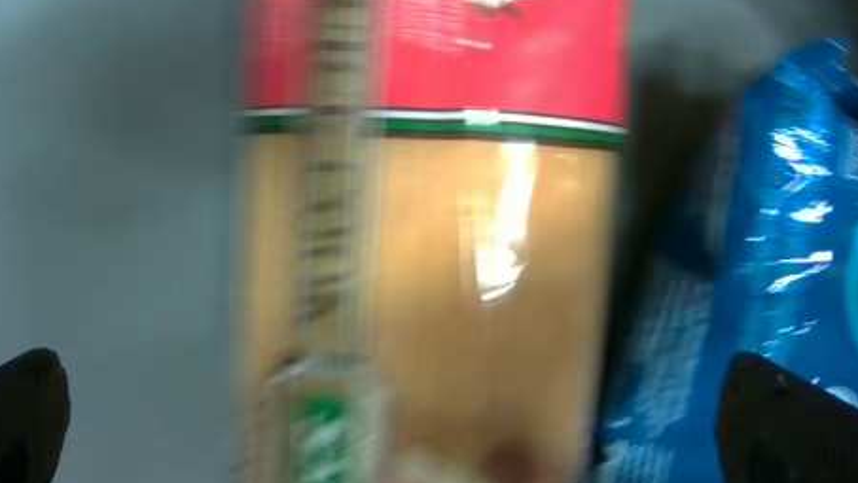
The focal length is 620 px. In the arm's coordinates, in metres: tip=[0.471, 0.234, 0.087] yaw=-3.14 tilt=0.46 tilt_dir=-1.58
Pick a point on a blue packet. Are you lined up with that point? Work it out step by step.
Blue packet: pixel (766, 288)
Spot straight below the gripper: (377, 341)
Gap right in the picture ≈ 0.074 m
Gap up in the picture ≈ 0.012 m
Picture right, in the arm's axes = (cos(yaw), sin(yaw)) = (cos(-3.14), sin(-3.14)) = (-1.000, -0.002)
Picture up, in the arm's axes = (-sin(yaw), cos(yaw)) = (0.002, -1.000)
Move = gap right × picture right + gap up × picture up = 0.074 × (-1.000, -0.002) + 0.012 × (0.002, -1.000) = (-0.074, -0.012) m
Target = tip + move = (0.471, 0.234) + (-0.074, -0.012) = (0.397, 0.222) m
Length of the move = √((-0.074)² + (-0.012)²) = 0.075 m
Lined up (within 0.02 m)? 0.075 ≥ 0.02, so no
